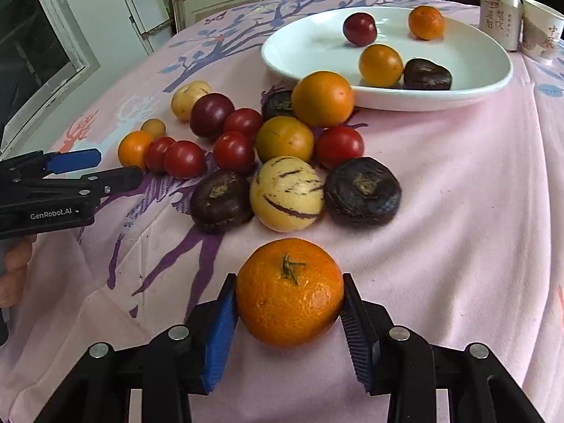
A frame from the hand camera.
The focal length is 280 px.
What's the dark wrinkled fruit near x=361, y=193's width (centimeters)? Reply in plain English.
Roughly 4.1 centimeters.

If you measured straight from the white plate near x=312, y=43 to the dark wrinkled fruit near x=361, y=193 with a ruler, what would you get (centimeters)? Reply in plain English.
Somewhere around 24.5 centimeters.

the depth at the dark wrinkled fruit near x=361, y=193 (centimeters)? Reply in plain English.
Estimated at 13.7 centimeters.

